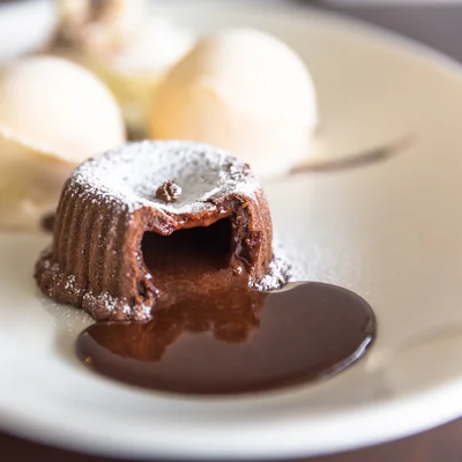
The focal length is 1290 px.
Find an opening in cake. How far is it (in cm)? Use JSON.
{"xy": [188, 250], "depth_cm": 38.1}
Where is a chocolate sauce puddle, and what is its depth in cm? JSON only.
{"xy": [226, 329], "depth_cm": 35.1}
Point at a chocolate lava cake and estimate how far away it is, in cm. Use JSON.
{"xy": [149, 215], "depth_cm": 35.9}
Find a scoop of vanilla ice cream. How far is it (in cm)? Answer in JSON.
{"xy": [29, 135], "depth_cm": 42.9}
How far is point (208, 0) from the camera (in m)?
0.565
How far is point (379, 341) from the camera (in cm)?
35.0
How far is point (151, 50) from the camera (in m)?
0.498
